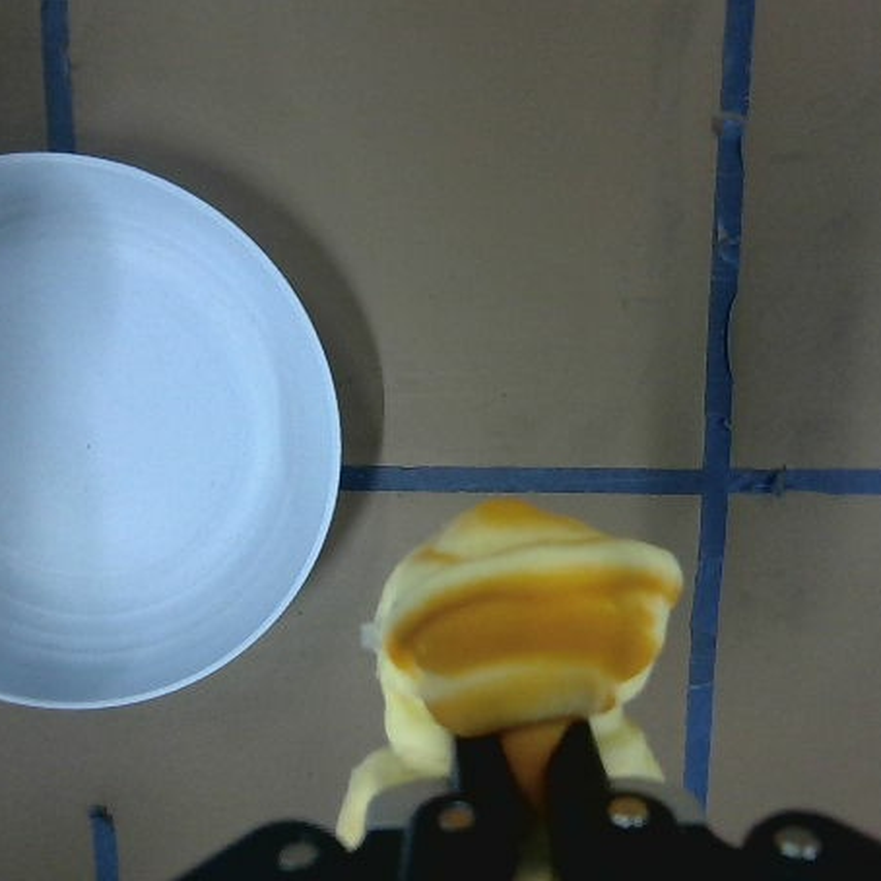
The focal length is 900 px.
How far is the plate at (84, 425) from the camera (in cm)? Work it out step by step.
True span ~ 20.3 cm
Edge pixels: (81, 156), (81, 707)
Span in pixels = 707 - 156 = 551 px
Distance from the camera = focal length * true span / span in pixels = 900 * 20.3 / 551 = 33.2 cm
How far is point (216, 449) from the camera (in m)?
0.350
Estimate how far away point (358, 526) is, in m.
0.357
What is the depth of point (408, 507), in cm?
35.5
